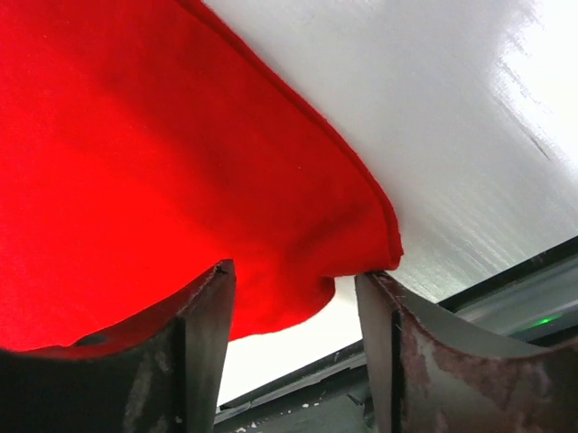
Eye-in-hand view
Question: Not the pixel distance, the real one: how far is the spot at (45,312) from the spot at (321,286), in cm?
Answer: 16.8 cm.

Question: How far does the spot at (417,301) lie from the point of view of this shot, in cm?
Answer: 9.7 cm.

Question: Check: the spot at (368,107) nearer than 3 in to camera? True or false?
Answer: False.

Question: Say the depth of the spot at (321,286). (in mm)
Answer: 159 mm.

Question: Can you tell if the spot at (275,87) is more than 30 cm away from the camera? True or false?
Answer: False.

